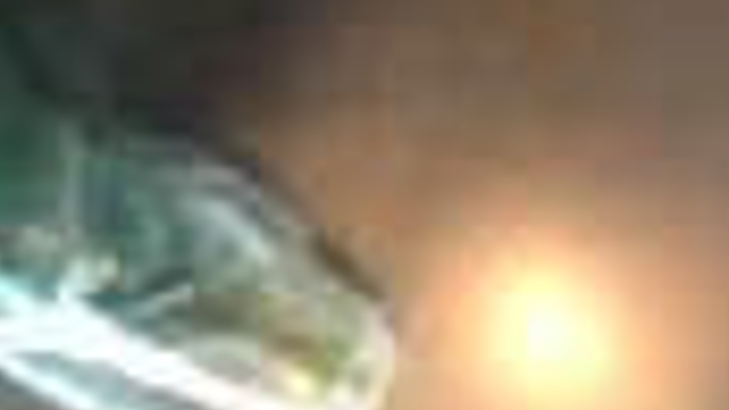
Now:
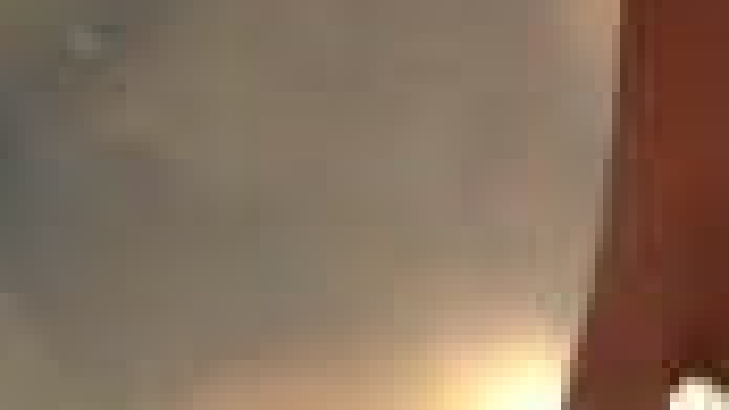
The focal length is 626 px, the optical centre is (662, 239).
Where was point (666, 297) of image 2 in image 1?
hidden
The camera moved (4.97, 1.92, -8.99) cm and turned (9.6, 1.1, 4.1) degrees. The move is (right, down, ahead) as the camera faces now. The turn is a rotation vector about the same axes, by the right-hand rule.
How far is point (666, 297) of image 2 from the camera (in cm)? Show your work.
Match in image 1: hidden, so can't triangulate
Estimated depth ≈ 78.1 cm
